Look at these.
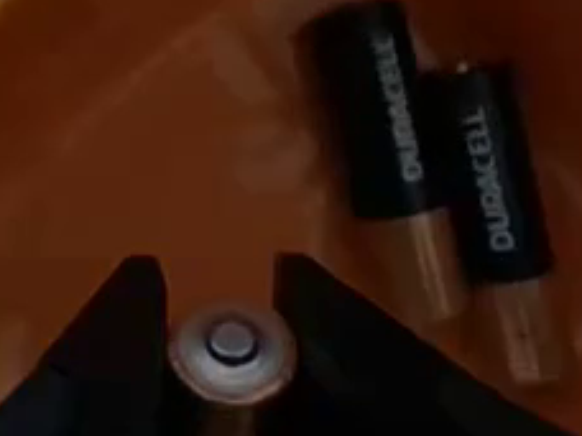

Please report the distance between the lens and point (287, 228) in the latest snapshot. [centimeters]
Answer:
approximately 13.7 centimeters
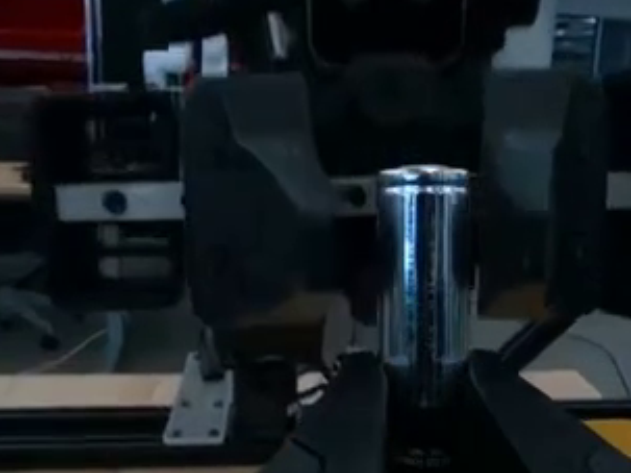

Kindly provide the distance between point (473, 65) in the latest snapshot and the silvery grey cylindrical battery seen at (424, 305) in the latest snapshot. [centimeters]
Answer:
approximately 11.2 centimeters
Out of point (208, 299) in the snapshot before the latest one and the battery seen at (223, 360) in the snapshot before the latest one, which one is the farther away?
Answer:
point (208, 299) in the snapshot before the latest one
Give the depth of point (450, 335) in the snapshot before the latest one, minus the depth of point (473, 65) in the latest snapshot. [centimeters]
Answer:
-4.3 centimeters
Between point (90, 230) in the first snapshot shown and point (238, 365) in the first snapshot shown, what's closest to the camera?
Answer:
point (238, 365) in the first snapshot shown
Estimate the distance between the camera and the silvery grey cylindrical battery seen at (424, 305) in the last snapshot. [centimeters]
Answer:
approximately 9.2 centimeters
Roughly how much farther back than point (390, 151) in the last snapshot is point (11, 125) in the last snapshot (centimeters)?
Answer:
approximately 293.9 centimeters
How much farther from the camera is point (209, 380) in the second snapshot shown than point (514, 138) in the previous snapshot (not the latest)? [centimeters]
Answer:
52.7 centimeters
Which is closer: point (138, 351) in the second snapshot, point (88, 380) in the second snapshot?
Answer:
point (88, 380) in the second snapshot
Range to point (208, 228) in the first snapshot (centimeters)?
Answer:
approximately 13.5 centimeters
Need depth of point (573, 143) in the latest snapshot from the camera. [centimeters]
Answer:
approximately 14.2 centimeters
